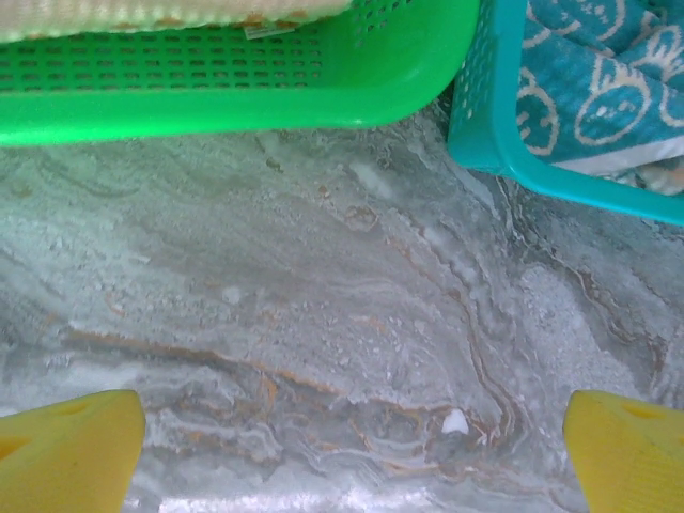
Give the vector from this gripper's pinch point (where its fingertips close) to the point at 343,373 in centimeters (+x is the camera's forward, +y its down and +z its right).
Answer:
(17.8, 4.0, -0.4)

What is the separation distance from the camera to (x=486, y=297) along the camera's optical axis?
11.88 inches

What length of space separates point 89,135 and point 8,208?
116 millimetres

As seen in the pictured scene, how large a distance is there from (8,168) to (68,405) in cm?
19.4

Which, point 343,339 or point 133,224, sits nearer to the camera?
point 133,224

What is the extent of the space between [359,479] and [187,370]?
0.133 metres

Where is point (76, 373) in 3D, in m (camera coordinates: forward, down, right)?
(0.225, 0.063, -0.147)

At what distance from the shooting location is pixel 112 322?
23.0 centimetres

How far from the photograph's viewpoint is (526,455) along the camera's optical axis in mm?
314

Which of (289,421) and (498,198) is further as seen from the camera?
(498,198)

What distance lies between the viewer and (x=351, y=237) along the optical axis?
0.271 m

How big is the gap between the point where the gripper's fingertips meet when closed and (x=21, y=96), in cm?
14.5

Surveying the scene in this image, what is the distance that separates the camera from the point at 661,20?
28.3 centimetres

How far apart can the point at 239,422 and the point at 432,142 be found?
21.9cm

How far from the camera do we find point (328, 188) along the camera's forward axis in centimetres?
26.6

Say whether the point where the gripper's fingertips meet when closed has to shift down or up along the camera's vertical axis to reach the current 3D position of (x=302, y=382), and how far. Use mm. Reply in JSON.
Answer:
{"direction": "down", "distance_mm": 43}

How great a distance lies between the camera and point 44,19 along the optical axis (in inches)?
7.07

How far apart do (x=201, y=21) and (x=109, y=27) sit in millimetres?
41

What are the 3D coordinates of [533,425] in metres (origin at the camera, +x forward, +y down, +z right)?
(0.316, 0.128, 0.142)

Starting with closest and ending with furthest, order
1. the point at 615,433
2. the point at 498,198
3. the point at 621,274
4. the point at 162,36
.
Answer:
the point at 615,433 → the point at 162,36 → the point at 498,198 → the point at 621,274

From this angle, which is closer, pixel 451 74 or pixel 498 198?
pixel 451 74

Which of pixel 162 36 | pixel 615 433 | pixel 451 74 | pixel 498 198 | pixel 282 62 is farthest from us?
pixel 498 198

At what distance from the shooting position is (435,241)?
289 millimetres

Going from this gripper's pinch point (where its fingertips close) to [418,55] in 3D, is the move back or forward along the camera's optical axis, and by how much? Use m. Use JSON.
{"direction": "forward", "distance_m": 0.091}

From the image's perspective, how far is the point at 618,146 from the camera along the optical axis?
29.9 centimetres

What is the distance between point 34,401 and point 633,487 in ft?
0.863

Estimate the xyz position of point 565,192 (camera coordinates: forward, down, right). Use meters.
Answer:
(0.192, -0.030, 0.100)
